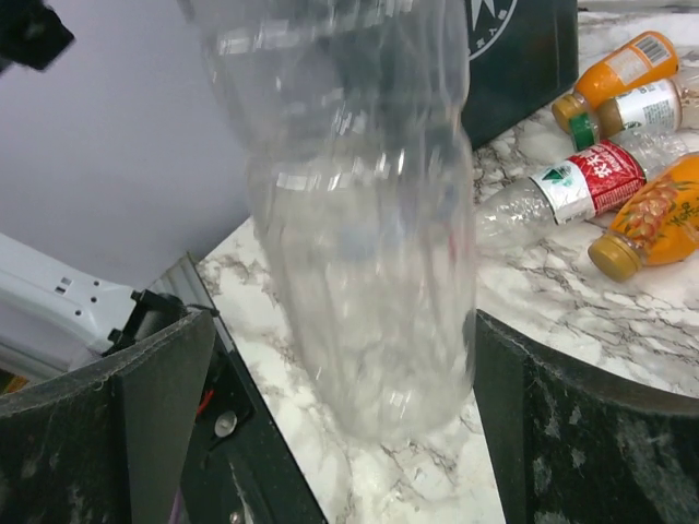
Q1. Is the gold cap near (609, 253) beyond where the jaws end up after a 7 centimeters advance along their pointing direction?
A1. yes

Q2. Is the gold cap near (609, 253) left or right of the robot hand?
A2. Right, as far as I can tell.

